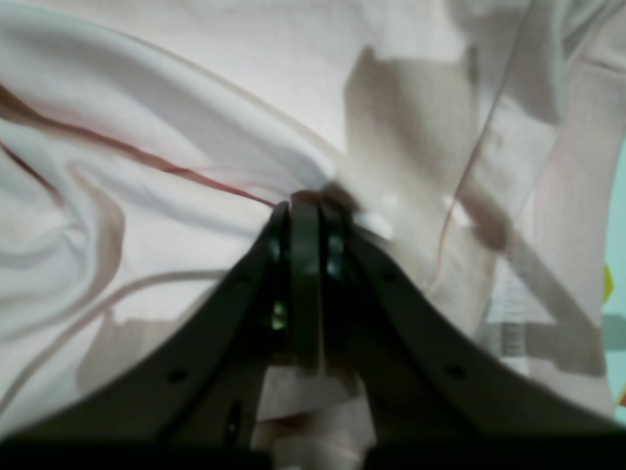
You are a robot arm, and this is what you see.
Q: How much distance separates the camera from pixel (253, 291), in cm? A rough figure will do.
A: 8
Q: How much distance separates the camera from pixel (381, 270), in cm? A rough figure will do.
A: 8
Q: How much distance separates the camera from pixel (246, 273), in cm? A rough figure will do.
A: 8
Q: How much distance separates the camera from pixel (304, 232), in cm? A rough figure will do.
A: 9
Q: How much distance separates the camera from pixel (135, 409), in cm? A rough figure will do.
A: 5
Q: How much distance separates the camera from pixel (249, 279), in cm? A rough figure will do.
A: 8
